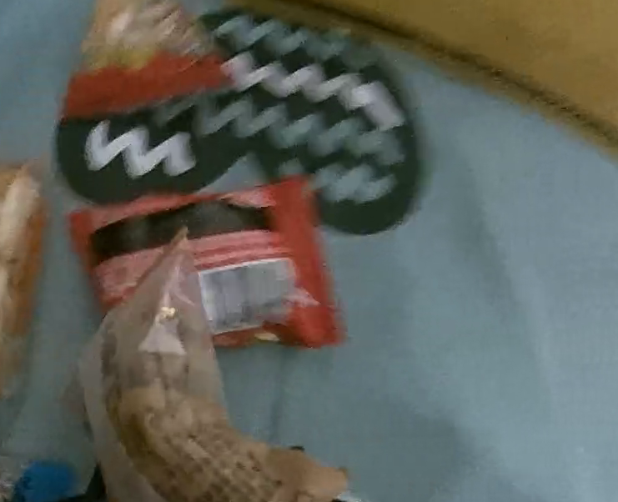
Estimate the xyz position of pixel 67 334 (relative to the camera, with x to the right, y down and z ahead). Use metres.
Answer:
(-0.076, 0.025, 0.147)

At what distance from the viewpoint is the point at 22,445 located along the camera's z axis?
0.13 metres

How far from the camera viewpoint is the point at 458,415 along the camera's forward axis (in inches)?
6.41

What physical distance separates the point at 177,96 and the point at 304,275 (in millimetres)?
86

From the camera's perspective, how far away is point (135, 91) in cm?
18.0

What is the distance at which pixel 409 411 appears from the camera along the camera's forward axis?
0.16m

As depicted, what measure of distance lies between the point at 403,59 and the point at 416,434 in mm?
161

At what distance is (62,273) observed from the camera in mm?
155

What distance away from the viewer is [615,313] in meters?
0.20

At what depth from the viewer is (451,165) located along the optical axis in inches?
8.10

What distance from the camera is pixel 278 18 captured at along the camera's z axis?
0.22m

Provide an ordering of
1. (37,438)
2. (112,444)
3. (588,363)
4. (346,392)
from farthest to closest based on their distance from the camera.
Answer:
(588,363), (346,392), (37,438), (112,444)

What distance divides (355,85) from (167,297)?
143mm

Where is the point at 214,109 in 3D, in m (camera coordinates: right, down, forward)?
(-0.035, -0.056, 0.194)

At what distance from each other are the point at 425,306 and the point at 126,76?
0.452 feet

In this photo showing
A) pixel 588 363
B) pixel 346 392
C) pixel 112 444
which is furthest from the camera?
pixel 588 363

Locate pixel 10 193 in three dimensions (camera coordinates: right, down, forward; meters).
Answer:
(-0.089, -0.021, 0.136)

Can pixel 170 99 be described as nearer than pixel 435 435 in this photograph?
No

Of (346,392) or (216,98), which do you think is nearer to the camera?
(346,392)

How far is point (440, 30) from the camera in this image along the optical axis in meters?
0.21

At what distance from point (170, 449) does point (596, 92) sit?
231mm

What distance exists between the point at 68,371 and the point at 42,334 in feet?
0.05

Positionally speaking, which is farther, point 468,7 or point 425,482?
point 468,7
